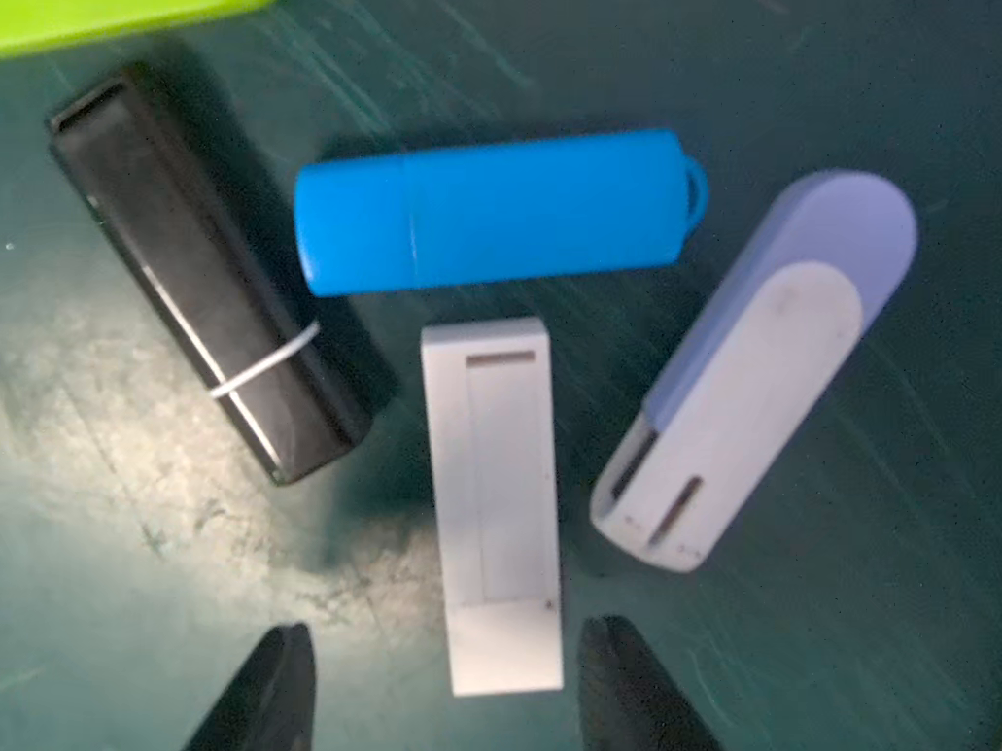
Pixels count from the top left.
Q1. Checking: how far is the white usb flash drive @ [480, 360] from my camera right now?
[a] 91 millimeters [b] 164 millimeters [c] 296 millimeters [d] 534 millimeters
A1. a

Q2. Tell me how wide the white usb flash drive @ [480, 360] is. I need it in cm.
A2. 1.8 centimeters

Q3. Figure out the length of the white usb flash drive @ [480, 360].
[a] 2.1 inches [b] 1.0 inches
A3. a

